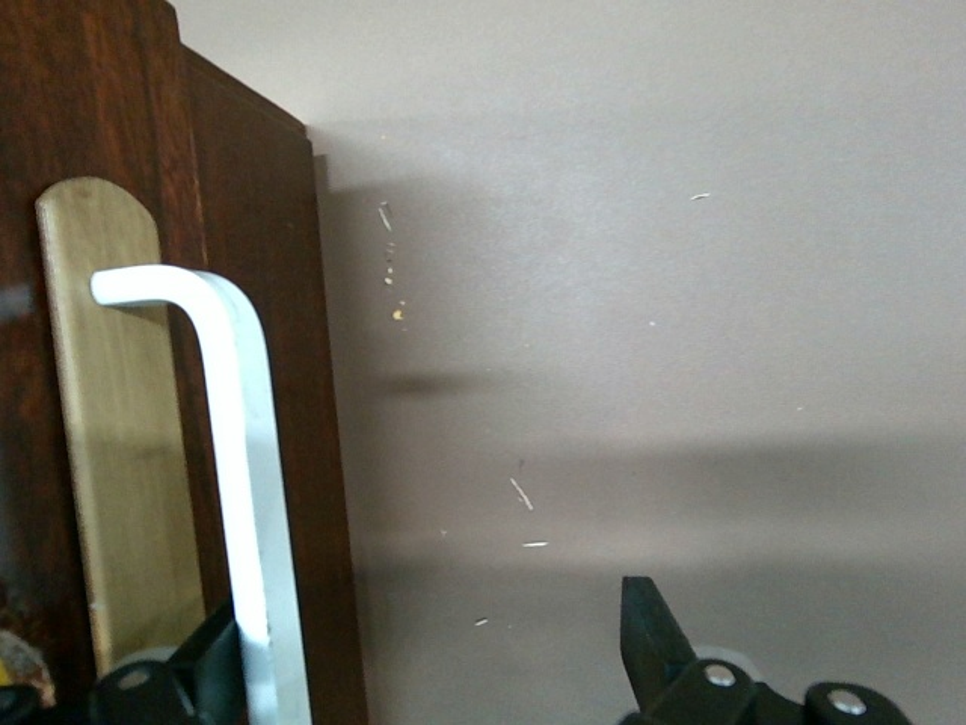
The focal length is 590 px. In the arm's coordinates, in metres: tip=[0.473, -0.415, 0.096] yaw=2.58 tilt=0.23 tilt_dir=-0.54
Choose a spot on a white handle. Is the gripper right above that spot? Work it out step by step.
White handle: pixel (222, 316)
Spot straight below the gripper: (516, 485)
Offset right in the image ≈ -0.034 m
Offset up in the image ≈ 0.078 m
Image right, in the arm's axes = (cos(yaw), sin(yaw)) = (cos(2.58), sin(2.58)) = (-0.846, 0.533)
Image up, in the arm's axes = (-sin(yaw), cos(yaw)) = (-0.533, -0.846)
Move = offset right · image right + offset up · image up = -0.034 · (-0.846, 0.533) + 0.078 · (-0.533, -0.846) = (-0.013, -0.084) m
New position = tip + move = (0.473, -0.415) + (-0.013, -0.084) = (0.460, -0.499) m
Distance to move = √((-0.013)² + (-0.084)²) = 0.085 m
Lined up (within 0.02 m)? 0.085 ≥ 0.02, so no
